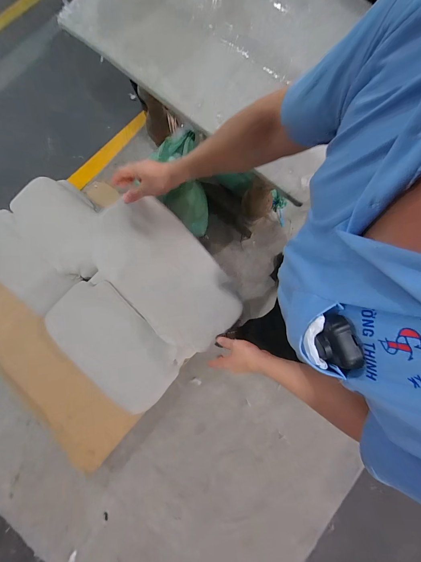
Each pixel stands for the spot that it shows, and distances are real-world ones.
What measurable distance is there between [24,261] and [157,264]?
65.8cm

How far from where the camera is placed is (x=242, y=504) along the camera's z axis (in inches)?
49.61

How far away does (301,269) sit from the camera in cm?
34.2

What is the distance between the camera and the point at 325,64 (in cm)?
29.7

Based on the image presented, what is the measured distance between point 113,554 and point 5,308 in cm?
133.1

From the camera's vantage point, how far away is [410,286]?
0.600 ft

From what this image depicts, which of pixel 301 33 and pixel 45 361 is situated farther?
pixel 45 361

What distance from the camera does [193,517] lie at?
1233mm

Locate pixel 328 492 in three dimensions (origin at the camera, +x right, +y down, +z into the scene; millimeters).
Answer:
(565, 1014, 1214)

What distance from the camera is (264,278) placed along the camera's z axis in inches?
55.70

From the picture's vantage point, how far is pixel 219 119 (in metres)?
0.759

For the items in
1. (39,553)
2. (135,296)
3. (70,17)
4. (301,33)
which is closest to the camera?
(135,296)

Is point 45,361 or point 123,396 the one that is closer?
point 123,396

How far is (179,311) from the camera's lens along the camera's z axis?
2.090 feet

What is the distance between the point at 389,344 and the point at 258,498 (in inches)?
57.89

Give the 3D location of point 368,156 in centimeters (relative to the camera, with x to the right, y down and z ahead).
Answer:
(14.5, -11.4, 23.2)

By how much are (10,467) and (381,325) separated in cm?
177.8

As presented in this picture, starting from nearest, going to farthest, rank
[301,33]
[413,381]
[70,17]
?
1. [413,381]
2. [301,33]
3. [70,17]

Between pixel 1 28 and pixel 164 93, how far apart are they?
77.26 inches

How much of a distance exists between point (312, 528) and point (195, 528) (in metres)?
0.560

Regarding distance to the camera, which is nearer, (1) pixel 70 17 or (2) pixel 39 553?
(1) pixel 70 17

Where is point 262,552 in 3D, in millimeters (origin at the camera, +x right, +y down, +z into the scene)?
(247, 1302, 1213)

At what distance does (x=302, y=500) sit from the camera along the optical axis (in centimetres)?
123.4
